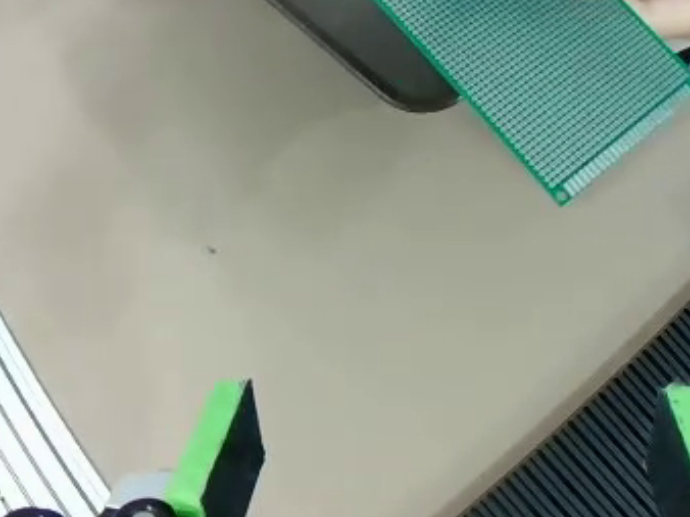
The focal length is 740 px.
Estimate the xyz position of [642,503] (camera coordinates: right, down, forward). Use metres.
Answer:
(0.218, 0.190, 0.501)

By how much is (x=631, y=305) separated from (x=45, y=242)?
0.494 metres

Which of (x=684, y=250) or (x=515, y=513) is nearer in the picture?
(x=515, y=513)

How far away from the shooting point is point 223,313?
579 mm

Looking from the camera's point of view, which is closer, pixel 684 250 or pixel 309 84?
pixel 684 250

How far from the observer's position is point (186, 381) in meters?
0.571

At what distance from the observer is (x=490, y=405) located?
0.544 metres

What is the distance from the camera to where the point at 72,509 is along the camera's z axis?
27.22 inches

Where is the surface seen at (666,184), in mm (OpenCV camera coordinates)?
(266, -59, 566)

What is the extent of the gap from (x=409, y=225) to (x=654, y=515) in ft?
0.979

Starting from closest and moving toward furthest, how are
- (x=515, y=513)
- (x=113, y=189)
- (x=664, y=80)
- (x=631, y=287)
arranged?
(x=664, y=80) → (x=515, y=513) → (x=631, y=287) → (x=113, y=189)

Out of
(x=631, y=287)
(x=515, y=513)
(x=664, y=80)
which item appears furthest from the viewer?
(x=631, y=287)

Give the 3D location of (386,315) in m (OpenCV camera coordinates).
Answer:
(0.032, 0.044, 0.567)

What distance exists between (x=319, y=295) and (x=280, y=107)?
0.164m

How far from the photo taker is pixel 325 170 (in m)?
0.596

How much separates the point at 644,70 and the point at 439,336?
30.3 centimetres

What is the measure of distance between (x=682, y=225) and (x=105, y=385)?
49.2 cm

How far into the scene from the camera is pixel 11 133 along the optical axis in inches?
24.90

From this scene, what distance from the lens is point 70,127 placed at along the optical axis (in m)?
0.627

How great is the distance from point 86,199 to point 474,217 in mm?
331

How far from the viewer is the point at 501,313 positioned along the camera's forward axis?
21.96 inches

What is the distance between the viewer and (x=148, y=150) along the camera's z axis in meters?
0.615

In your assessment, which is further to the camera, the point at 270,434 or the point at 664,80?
the point at 270,434
